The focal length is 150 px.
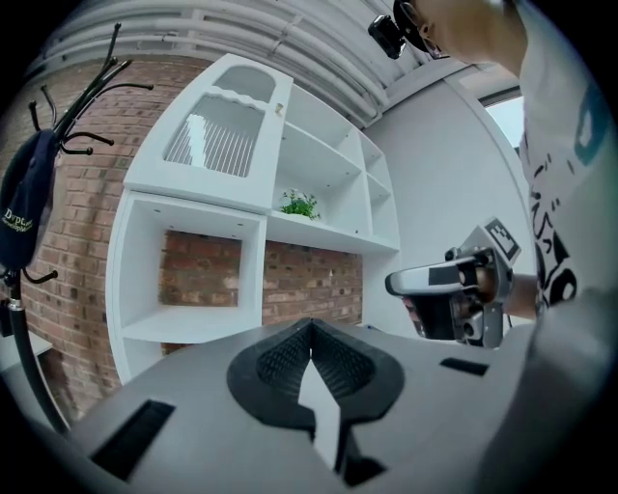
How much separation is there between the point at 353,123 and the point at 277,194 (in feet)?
4.911

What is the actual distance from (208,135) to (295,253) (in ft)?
1.829

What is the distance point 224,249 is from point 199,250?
9.3 cm

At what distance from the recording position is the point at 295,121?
62.5 centimetres

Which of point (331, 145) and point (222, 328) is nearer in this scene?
point (222, 328)

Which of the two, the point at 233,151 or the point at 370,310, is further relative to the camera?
the point at 370,310

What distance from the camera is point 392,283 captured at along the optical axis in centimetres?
13.9

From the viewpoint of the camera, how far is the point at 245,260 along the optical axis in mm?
390

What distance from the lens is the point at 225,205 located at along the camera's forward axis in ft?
0.849

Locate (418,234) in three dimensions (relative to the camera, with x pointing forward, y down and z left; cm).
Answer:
(87.3, -7.6, -76.1)

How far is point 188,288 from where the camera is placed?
0.418 metres

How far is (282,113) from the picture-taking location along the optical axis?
13.72 inches

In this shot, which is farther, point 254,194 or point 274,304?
point 274,304

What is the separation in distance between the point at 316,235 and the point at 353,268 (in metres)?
0.547

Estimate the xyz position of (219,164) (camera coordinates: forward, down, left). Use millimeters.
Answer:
(251, -169, 184)

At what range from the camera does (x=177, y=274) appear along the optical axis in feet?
1.317

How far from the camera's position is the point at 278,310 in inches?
23.78

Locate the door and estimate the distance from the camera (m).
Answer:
[217,145], 0.251 m
